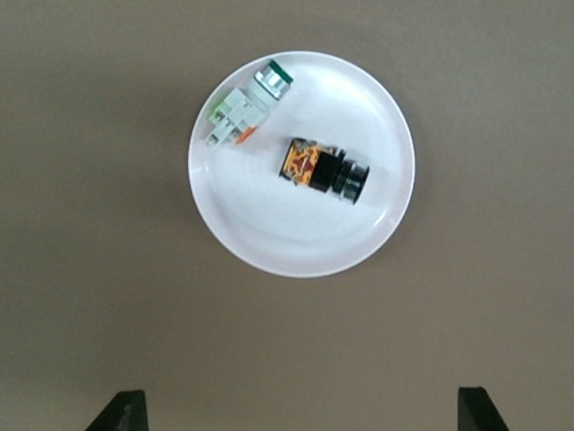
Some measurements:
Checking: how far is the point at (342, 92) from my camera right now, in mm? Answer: 421 millimetres.
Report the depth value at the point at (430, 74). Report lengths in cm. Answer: 41.6 centimetres.
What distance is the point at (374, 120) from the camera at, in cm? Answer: 42.3 centimetres.
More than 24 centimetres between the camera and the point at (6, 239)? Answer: Yes.
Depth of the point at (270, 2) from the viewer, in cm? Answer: 41.9 centimetres.
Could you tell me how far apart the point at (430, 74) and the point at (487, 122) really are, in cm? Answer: 6.1 centimetres.
